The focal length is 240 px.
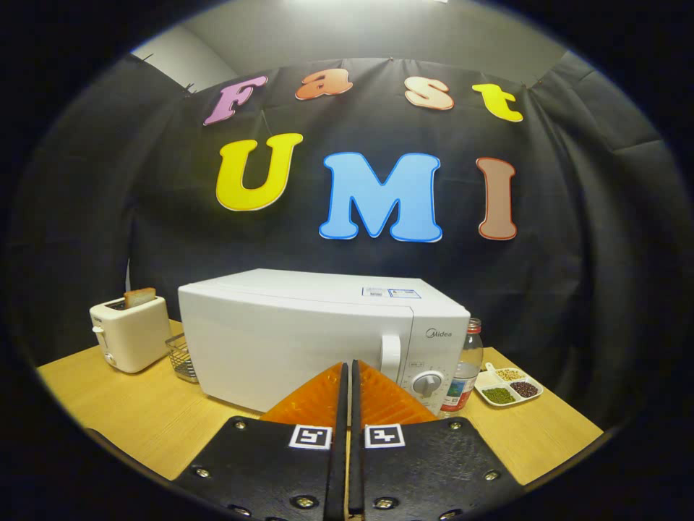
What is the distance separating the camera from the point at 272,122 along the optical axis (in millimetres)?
648

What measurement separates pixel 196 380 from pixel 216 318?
224 mm

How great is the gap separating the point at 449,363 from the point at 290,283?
261 millimetres

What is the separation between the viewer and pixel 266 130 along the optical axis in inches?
25.52

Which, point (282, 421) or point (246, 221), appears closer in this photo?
point (282, 421)

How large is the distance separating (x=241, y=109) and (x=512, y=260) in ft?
3.675

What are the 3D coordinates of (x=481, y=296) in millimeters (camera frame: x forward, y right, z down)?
(589, 380, 113)

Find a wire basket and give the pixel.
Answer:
(182, 358)

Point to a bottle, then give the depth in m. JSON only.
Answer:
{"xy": [465, 369], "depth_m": 0.265}

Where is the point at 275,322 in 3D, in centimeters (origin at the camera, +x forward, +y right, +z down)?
(24.8, -8.1, 7.8)

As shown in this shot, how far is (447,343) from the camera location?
0.235m

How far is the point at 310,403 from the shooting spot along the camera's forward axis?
88 mm

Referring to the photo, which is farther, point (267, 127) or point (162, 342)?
point (267, 127)

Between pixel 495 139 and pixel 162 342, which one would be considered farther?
pixel 495 139

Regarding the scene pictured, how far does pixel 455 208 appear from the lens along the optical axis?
1.898ft

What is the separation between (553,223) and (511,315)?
360 millimetres

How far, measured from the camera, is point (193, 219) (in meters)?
0.649

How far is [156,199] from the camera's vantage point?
64.9 cm

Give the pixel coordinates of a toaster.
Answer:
(130, 333)

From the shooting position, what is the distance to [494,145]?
1.818ft

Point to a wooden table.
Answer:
[123,416]
